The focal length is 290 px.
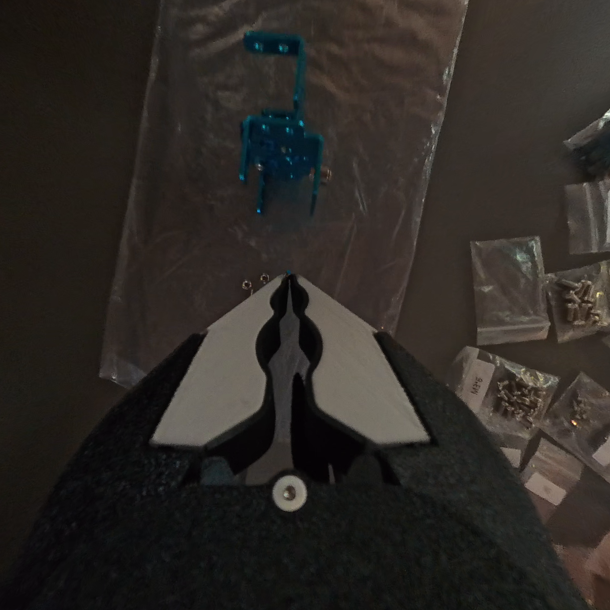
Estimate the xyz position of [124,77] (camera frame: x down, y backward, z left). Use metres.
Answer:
(-0.139, -0.175, 0.111)

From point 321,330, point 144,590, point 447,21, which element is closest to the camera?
point 144,590

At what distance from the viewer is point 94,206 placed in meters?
0.18

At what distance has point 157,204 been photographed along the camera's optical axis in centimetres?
17.6

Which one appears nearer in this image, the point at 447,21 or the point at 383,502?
the point at 383,502

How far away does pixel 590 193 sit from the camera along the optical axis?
171 millimetres

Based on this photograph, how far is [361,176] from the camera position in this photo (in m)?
0.17

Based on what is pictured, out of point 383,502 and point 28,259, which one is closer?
point 383,502

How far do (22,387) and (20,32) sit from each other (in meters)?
0.22

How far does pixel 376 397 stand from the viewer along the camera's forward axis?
2.93 inches

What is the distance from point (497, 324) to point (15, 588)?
0.680 ft

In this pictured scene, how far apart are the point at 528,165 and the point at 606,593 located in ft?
0.83

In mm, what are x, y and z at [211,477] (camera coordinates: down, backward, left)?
(34, -56, 18)

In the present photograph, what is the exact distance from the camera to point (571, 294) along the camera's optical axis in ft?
0.56

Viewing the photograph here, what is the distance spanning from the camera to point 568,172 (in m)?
0.17

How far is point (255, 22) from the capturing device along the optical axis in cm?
17.3

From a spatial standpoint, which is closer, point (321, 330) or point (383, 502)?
point (383, 502)

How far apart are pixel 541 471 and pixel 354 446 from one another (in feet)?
0.56

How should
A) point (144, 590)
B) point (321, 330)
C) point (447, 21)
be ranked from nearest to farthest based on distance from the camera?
1. point (144, 590)
2. point (321, 330)
3. point (447, 21)

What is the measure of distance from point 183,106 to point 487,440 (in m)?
0.22

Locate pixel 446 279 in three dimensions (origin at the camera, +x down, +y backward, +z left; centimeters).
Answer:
(-1.5, -17.5, -8.3)

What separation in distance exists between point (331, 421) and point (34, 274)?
0.21 m

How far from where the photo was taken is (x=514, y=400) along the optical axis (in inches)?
6.87
